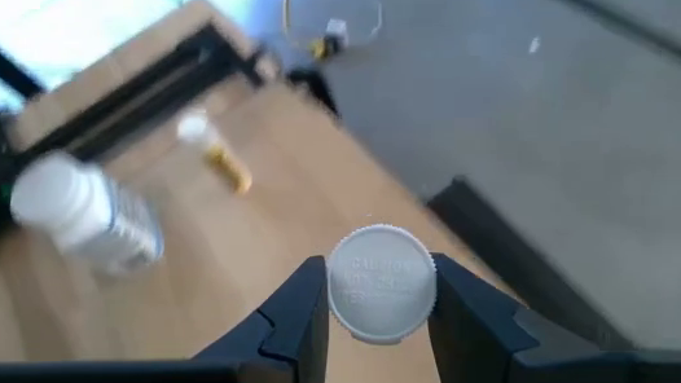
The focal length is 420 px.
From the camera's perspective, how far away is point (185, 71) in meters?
0.571

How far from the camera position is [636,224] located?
1175mm

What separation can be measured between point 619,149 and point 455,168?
500mm

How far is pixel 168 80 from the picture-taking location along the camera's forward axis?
1.875 ft

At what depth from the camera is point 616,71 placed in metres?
1.423

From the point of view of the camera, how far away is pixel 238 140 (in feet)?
1.051

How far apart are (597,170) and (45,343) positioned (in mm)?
1396

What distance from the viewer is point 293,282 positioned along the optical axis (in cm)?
8.8

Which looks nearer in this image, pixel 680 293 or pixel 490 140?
pixel 680 293

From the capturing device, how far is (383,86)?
156.0cm

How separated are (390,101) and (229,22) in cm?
97.7

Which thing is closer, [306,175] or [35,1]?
[306,175]

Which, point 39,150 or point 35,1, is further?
point 35,1

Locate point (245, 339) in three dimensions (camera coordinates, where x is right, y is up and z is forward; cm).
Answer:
(-1.5, -2.3, 6.3)

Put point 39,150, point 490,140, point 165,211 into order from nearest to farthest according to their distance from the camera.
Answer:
point 165,211 → point 39,150 → point 490,140

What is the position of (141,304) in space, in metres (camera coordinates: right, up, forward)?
(-0.131, -0.075, 0.272)

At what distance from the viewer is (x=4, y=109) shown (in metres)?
0.610

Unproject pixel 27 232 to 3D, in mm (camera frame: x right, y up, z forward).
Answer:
(-385, -50, 509)

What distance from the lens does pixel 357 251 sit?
0.097 m

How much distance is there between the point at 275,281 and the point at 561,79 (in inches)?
58.85

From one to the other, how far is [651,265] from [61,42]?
2378 mm

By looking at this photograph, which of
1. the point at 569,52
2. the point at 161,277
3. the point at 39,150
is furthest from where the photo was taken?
the point at 569,52

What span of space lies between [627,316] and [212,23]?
46.58 inches
